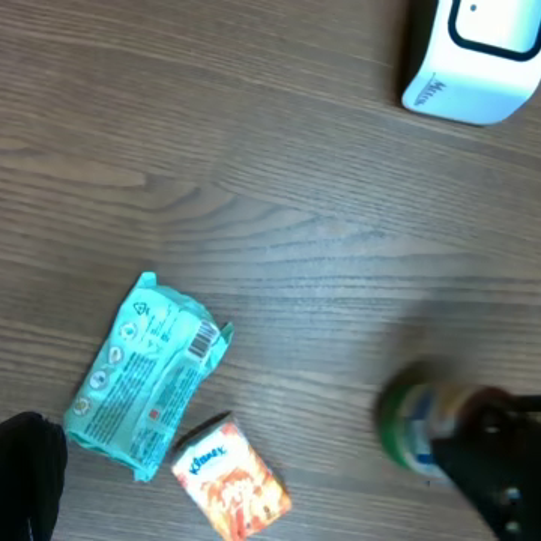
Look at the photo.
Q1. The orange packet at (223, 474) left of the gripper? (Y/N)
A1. Y

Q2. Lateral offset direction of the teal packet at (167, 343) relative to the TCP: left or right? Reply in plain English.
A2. The lateral correction needed for the teal packet at (167, 343) is to the left.

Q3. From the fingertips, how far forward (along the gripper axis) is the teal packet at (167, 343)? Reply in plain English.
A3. The gripper's remaining advance to be level with the teal packet at (167, 343) is 0.209 m.

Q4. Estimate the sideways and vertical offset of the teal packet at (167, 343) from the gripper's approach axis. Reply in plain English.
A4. The in-plane displacement from the gripper axis to the teal packet at (167, 343) amounts to 0.082 m left and 0.119 m down.

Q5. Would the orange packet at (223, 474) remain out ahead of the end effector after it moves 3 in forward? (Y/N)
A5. Y

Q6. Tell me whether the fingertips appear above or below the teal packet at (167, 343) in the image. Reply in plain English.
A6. The fingertips appear below the teal packet at (167, 343) in the image.

